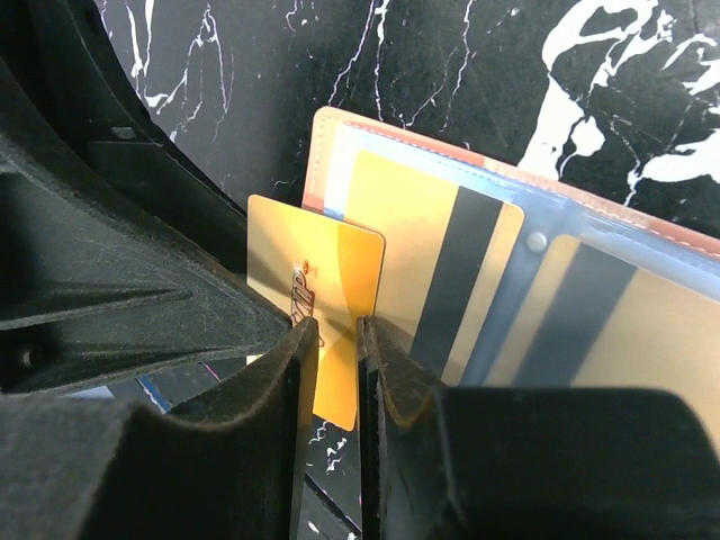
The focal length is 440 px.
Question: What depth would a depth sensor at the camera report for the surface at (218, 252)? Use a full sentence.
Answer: Seen from the camera, the surface at (218, 252) lies at a depth of 0.166m.

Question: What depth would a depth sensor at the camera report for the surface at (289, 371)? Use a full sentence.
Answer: Seen from the camera, the surface at (289, 371) lies at a depth of 0.101m.

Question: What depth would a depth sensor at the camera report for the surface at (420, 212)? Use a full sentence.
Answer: Seen from the camera, the surface at (420, 212) lies at a depth of 0.132m.

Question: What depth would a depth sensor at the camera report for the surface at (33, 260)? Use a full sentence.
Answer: Seen from the camera, the surface at (33, 260) lies at a depth of 0.116m.

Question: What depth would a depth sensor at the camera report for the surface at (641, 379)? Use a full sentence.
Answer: Seen from the camera, the surface at (641, 379) lies at a depth of 0.108m.

